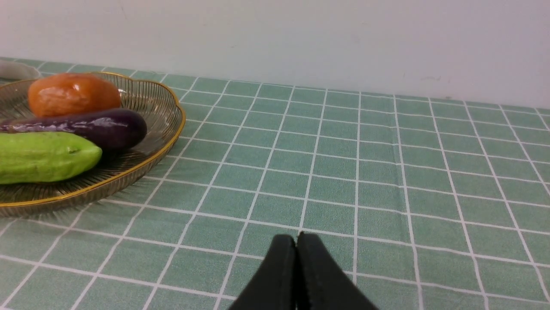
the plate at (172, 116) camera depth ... 45.1 cm
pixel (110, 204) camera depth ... 35.4 cm
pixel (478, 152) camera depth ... 45.7 cm
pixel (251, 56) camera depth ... 57.5 cm
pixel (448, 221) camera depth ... 35.8 cm
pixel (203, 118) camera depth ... 49.1 cm
